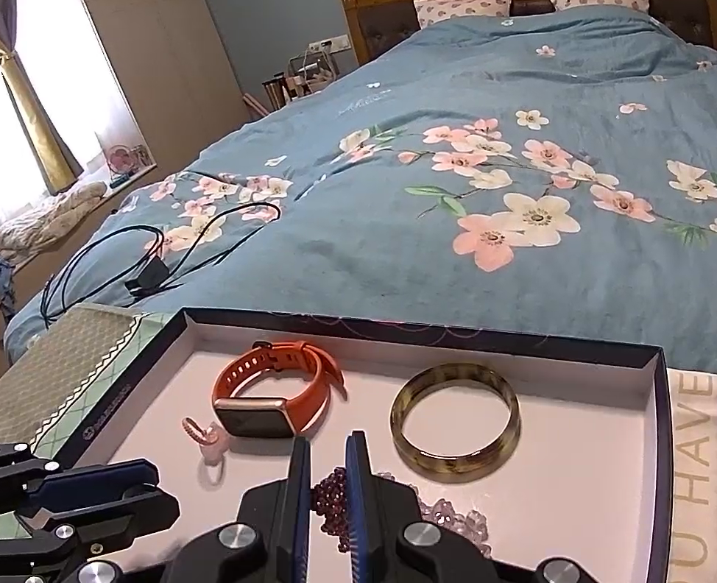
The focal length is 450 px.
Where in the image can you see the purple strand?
[333,496]

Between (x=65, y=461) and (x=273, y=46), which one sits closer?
(x=65, y=461)

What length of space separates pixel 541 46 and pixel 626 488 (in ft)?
5.357

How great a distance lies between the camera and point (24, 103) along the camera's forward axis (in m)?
1.820

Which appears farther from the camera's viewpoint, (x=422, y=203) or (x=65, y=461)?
(x=422, y=203)

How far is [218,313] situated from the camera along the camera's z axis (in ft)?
0.982

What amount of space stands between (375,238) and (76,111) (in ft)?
8.342

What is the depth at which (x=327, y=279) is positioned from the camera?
1.567 feet

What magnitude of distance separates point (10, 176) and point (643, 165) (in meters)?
2.722

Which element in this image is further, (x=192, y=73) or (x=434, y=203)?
(x=192, y=73)

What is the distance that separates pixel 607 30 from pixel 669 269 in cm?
143.3

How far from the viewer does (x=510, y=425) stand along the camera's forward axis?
191mm

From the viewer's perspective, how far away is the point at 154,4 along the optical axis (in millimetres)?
2072

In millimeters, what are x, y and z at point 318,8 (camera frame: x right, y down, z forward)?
(-189, -1590, 2164)

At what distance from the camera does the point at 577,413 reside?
0.642ft

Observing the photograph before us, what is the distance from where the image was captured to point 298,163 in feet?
3.119

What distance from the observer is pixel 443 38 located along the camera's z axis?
160.1cm

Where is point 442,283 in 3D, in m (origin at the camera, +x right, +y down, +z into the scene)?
(0.080, -0.008, 0.423)
